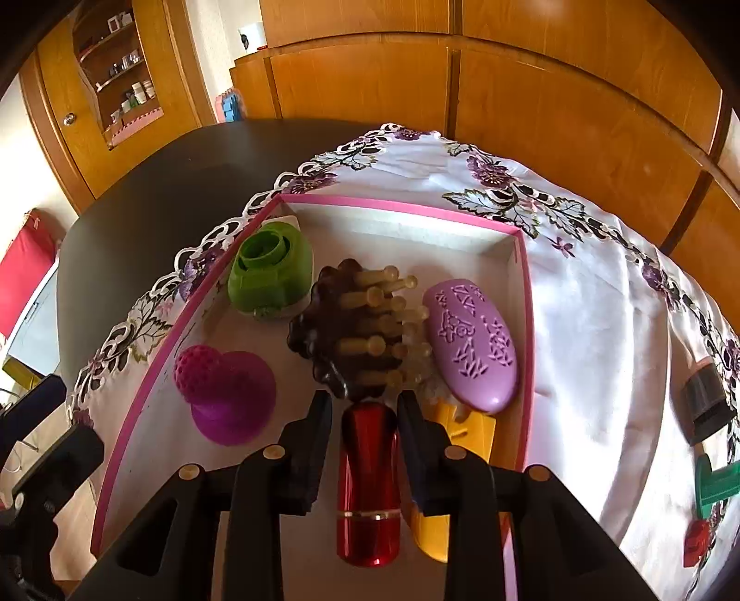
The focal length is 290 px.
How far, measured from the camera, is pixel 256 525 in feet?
0.159

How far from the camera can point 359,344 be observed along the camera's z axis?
4.07 inches

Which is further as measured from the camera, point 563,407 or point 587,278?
point 587,278

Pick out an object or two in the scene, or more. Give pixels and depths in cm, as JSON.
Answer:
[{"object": "pink-rimmed box", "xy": [525, 296], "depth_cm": 13.6}, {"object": "magenta perforated cap", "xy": [222, 393], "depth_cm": 11.9}, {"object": "dark knobbed massager", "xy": [352, 333], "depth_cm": 10.7}, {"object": "red metallic cylinder", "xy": [368, 481], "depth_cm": 9.7}, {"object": "lilac oval case", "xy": [472, 342], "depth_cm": 12.4}]

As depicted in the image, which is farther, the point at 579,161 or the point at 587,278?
the point at 579,161

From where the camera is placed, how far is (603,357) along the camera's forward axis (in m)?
0.144

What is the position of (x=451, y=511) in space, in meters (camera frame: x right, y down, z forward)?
(0.024, 0.051, 0.063)

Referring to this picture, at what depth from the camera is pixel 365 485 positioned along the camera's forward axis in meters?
0.096

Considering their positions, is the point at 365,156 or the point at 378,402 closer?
the point at 378,402

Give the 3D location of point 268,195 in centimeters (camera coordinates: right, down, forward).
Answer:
(-10.0, -13.4, 26.5)

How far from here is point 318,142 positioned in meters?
0.339

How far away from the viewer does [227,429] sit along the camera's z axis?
0.442 feet

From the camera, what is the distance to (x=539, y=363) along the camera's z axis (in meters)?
0.145

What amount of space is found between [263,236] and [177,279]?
0.117m

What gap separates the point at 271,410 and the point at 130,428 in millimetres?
89

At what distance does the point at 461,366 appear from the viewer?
12.1cm

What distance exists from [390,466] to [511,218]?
225 mm

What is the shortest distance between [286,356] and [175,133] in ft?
6.288
